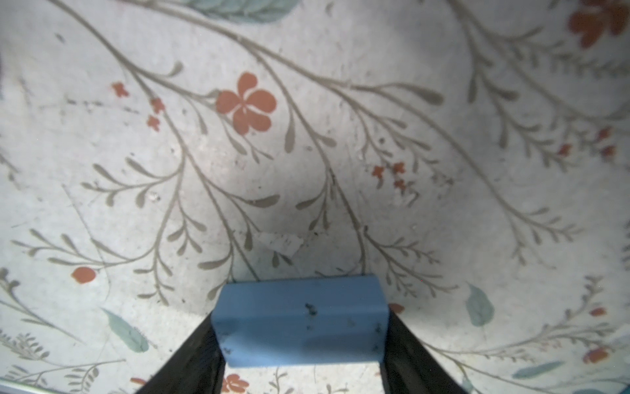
### Longest visible extent of the light blue block at (296, 322)? A rough figure will do. Reply in plain English.
The physical length of the light blue block at (296, 322) comes to roughly 6 cm.

### Distance of the light blue block at (296, 322) from the lens? A rough figure will do. Reply in plain English.
From the look of it, the light blue block at (296, 322) is 8 cm from the camera.

